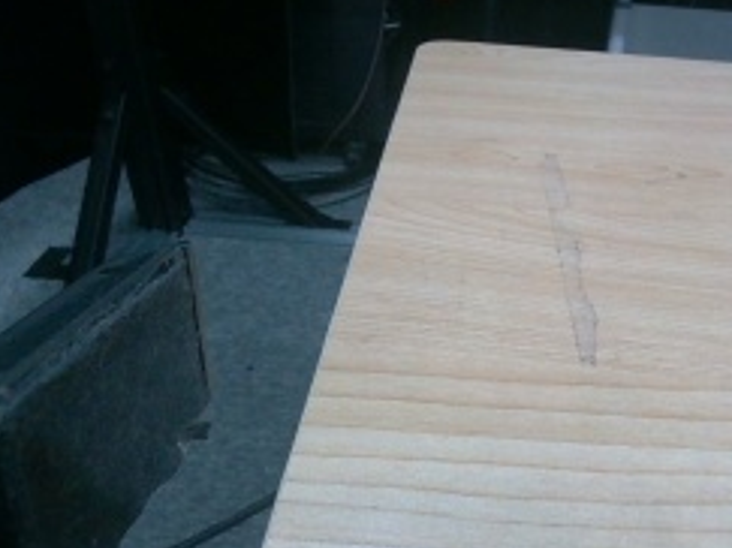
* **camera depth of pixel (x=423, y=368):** 19 centimeters
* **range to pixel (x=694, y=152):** 30 centimeters
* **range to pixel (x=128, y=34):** 83 centimeters
